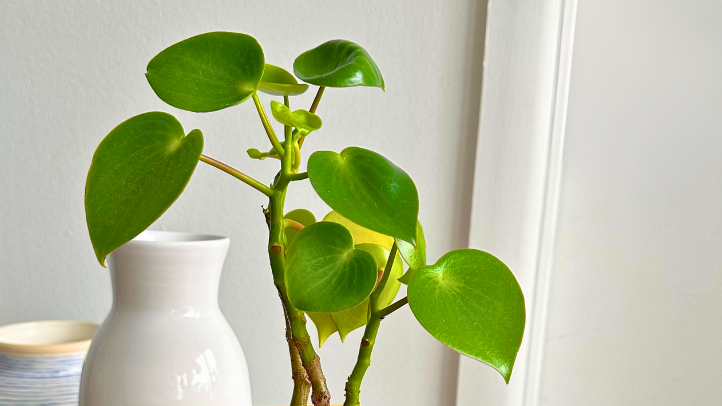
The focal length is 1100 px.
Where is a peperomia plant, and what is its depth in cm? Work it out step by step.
Location: (300, 243)
Edge pixels: (147, 78), (508, 379)
Size in the image = √((508 - 147)² + (379 - 78)²) = 470 px
Real size ≈ 18.5 cm
Distance = focal length · real size / size in the image = 1100 · 18.5 / 470 = 43.3 cm
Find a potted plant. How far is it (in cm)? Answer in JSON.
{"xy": [343, 280], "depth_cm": 43.5}
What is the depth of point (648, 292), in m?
0.899
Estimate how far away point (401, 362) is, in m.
0.952
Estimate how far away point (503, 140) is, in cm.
85.7
